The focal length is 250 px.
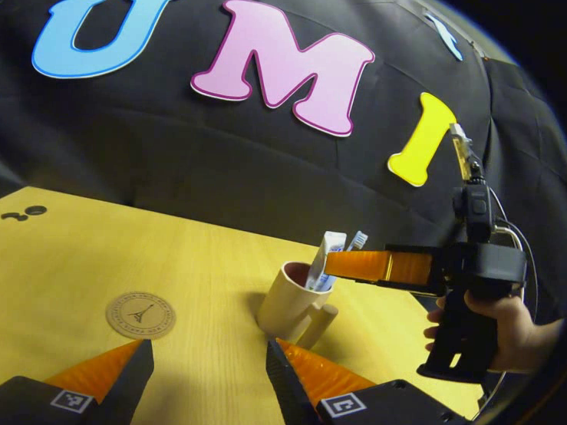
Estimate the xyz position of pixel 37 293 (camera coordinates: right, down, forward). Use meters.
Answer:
(-0.296, 0.110, 0.172)

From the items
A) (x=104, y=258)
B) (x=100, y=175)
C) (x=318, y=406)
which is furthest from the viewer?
(x=100, y=175)

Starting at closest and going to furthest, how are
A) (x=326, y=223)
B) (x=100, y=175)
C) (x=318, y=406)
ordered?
(x=318, y=406) → (x=100, y=175) → (x=326, y=223)

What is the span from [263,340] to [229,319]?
57mm

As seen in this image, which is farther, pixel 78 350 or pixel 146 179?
pixel 146 179

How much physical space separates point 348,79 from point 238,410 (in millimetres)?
689

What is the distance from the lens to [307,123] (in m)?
0.524

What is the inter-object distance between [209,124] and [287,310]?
42.7 centimetres

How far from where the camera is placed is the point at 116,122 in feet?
1.319

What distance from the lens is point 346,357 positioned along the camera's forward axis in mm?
288

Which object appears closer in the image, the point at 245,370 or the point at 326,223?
the point at 245,370

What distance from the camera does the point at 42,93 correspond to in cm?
28.2

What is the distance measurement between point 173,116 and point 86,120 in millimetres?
201

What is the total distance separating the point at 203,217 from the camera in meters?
0.581

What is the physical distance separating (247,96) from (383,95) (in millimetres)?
348

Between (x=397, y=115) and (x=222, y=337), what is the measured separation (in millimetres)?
677

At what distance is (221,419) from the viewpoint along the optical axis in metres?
0.147

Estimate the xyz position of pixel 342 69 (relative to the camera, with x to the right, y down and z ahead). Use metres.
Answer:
(0.165, -0.376, 0.475)

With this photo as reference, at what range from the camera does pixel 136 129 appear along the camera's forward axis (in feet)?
1.403

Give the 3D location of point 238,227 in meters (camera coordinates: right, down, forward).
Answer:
(-0.115, 0.043, 0.616)

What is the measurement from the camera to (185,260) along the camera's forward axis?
1.295 feet

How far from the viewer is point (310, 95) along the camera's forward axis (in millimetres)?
494

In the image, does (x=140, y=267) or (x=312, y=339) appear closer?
(x=312, y=339)
